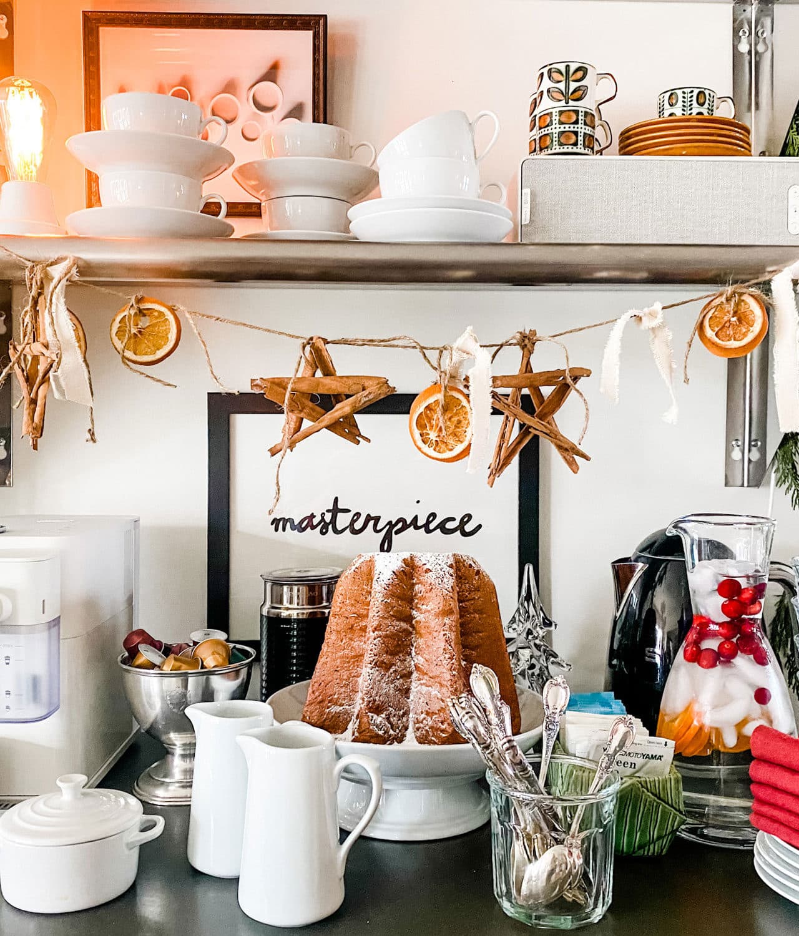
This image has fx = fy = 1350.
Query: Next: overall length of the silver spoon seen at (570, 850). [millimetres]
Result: I'd say 152mm.
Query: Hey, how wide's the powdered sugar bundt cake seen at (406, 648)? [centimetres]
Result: It's about 18.3cm across.
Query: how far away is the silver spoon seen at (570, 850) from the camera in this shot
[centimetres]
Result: Around 95.9cm.
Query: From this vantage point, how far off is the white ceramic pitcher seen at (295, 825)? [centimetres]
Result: Maybe 95.4cm.
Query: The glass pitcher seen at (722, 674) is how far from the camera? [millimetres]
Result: It's about 1081mm away.
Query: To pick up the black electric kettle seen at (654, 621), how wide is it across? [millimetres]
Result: I'd say 161mm.
